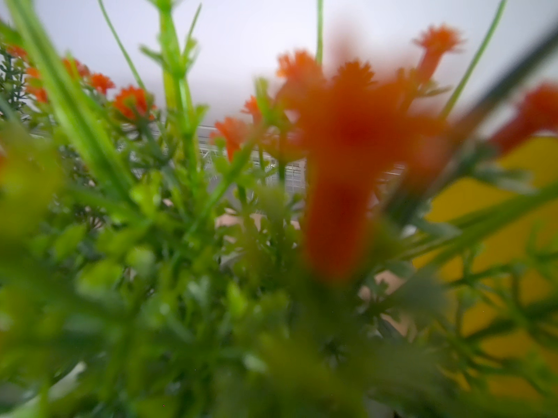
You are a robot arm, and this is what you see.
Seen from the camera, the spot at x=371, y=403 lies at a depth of 7.2 cm.
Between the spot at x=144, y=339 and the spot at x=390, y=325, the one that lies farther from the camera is the spot at x=390, y=325.
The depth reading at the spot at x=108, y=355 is 6.0 cm.
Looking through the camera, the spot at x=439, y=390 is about 6.7 cm away.
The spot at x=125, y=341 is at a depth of 6.2 cm.
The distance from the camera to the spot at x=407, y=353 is 7.3 cm.
